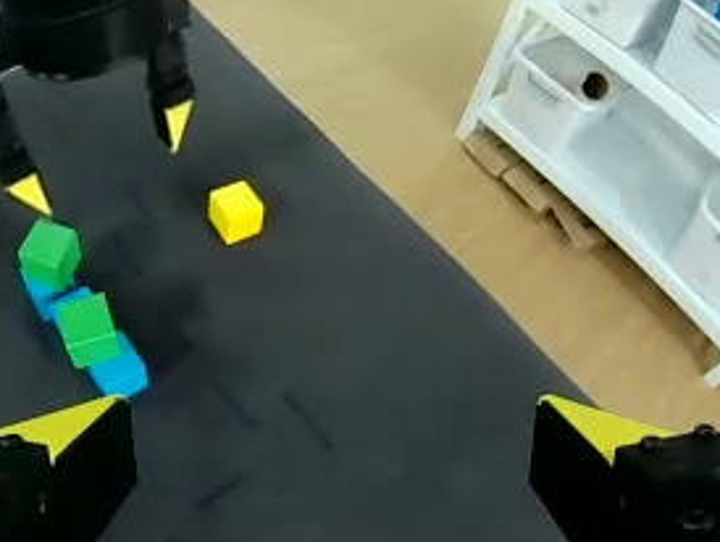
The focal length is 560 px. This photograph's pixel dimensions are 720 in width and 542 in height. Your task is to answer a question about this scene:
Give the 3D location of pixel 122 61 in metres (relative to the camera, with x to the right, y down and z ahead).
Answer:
(-0.092, -0.078, 0.188)

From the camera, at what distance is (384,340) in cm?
39.5

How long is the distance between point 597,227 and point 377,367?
1.336 metres

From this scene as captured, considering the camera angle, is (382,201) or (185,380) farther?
(382,201)

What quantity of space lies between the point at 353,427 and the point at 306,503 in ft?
0.199

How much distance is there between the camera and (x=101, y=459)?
93mm

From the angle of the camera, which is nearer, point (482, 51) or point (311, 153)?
point (311, 153)

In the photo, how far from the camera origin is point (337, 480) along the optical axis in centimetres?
32.8

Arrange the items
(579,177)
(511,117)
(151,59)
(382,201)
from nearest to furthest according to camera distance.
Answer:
(151,59)
(382,201)
(579,177)
(511,117)

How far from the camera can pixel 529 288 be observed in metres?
1.398

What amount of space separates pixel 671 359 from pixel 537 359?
120.9 cm

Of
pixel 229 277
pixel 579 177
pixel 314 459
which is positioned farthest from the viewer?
pixel 579 177

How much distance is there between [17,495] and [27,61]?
0.599ft

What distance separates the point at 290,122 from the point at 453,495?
35.6 cm

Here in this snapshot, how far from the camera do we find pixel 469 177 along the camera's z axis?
1.593 meters

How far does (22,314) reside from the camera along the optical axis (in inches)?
13.18

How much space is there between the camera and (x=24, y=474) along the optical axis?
0.067 meters

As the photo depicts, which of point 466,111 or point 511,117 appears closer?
point 511,117

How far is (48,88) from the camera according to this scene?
463mm

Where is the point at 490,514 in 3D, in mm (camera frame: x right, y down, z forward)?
(84, 161, 334)

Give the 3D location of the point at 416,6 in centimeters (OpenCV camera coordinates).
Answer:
(24.4, -111.6, 216.4)

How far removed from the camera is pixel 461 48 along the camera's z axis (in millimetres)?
2041

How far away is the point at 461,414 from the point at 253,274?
17.9 centimetres
